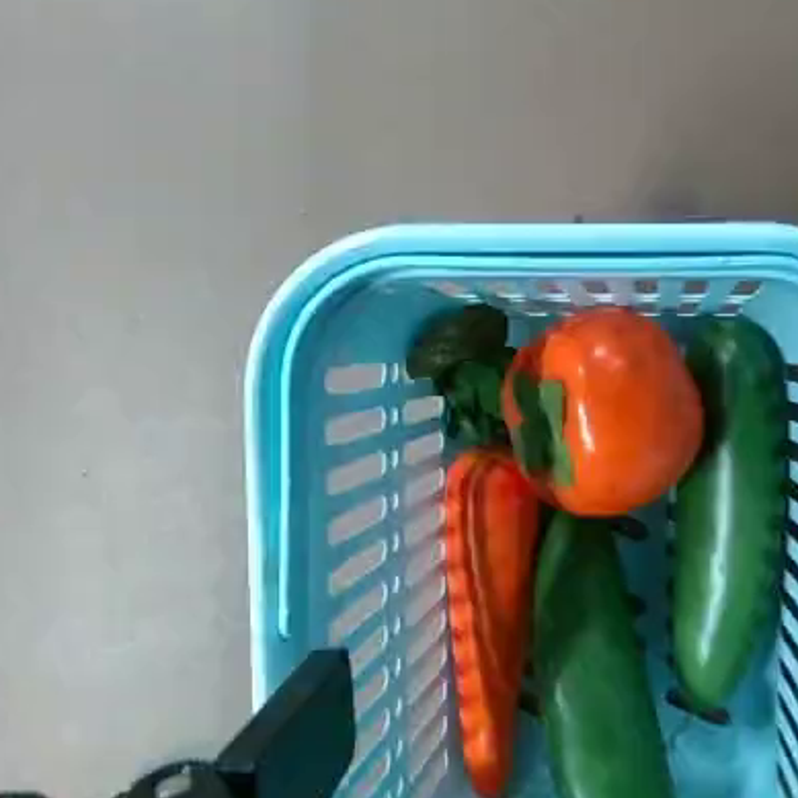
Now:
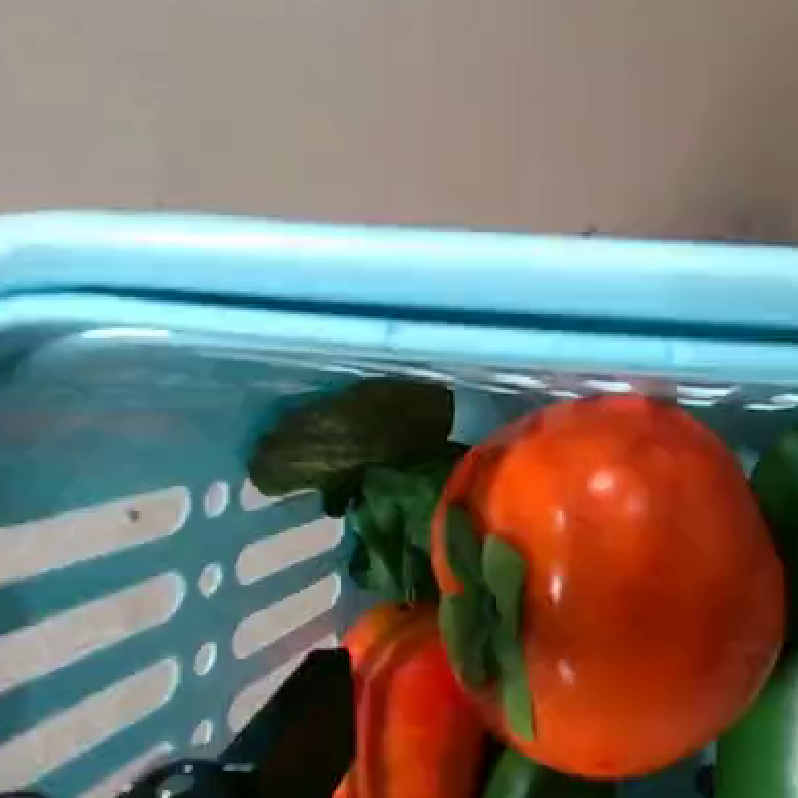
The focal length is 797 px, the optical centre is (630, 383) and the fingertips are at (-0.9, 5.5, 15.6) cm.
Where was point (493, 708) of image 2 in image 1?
[547, 485]
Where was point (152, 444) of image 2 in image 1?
[379, 335]
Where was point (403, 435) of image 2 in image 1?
[481, 343]
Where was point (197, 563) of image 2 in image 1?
[389, 405]
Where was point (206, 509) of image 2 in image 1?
[391, 377]
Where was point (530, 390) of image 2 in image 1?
[557, 306]
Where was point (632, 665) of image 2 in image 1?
[622, 442]
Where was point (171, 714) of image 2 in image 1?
[382, 483]
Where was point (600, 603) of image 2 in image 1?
[603, 412]
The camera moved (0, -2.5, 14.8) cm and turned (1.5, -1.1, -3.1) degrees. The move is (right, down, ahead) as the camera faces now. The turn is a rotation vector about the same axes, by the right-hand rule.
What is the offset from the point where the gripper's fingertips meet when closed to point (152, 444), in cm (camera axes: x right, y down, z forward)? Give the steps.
In image 1: (379, 335)
Lens distortion: small
Without the rotation = (379, 335) rotated by (-1.5, 1.1, 3.1) degrees = (398, 343)
Parallax in x = 398 - 152 = 246 px
Pixels from centre = 398 - 630 = -232 px
Depth = (focal length × move right - pixels from centre × move ahead) / parallax = (797 × 0 - (-232) × 14.8) / 246 = (0 - (-3433.6)) / 246 = 3433.6 / 246 = 14.0 cm
Right of the camera = (x - centre x) × depth / focal length = (152 - 630) × 14.0 / 797 = -8.4 cm
Down from the camera = (y - centre y) × depth / focal length = (444 - 383) × 14.0 / 797 = 1.1 cm
From the fingertips = (right, down, depth) - fingertips = (-8.4, 1.1, 14.0) - (-0.9, 5.5, 15.6) = (-7.5, -4.4, -1.6) cm
Is that point where the fingertips would close? no
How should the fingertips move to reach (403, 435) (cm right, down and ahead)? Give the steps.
In image 1: (481, 343)
Lens distortion: small
Without the rotation = (481, 343) rotated by (-1.5, 1.1, 3.1) degrees = (499, 356)
Parallax in x = 499 - 403 = 96 px
Pixels from centre = 499 - 630 = -131 px
Depth = (focal length × move right - pixels from centre × move ahead) / parallax = (797 × 0 - (-131) × 14.8) / 96 = (0 - (-1938.8)) / 96 = 1938.8 / 96 = 20.2 cm
Right of the camera = (x - centre x) × depth / focal length = (403 - 630) × 20.2 / 797 = -5.8 cm
Down from the camera = (y - centre y) × depth / focal length = (435 - 383) × 20.2 / 797 = 1.3 cm
From the fingertips = (right, down, depth) - fingertips = (-5.8, 1.3, 20.2) - (-0.9, 5.5, 15.6) = (-4.9, -4.2, 4.6) cm
Is that point where the fingertips would close? no
